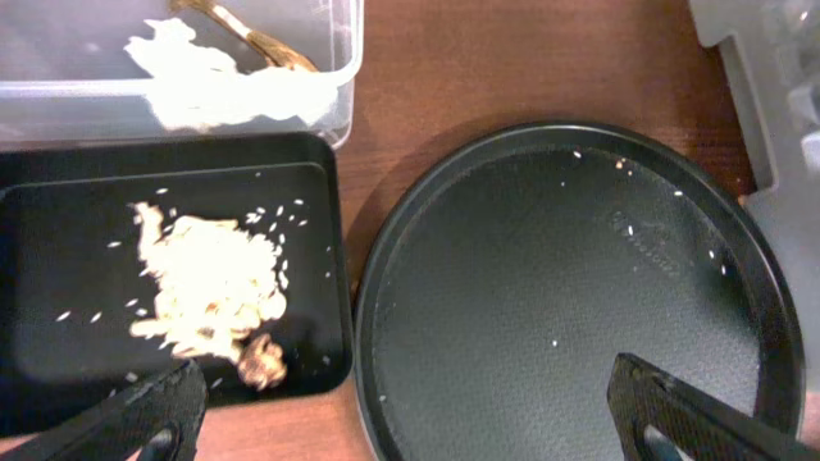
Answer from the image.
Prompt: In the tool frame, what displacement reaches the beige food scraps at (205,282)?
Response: 15.0 centimeters left / 9.6 centimeters down / 18.5 centimeters forward

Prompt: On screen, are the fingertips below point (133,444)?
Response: no

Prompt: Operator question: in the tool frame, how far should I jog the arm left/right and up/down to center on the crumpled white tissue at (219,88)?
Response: 11.3 centimeters left / 4.0 centimeters up

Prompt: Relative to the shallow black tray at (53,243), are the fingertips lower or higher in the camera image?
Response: lower

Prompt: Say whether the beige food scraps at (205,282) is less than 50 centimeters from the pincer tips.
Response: yes

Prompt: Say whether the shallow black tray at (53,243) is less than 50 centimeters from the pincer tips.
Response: yes

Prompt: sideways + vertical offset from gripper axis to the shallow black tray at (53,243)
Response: 26.7 centimeters left / 7.2 centimeters down

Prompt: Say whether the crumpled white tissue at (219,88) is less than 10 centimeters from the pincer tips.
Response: no

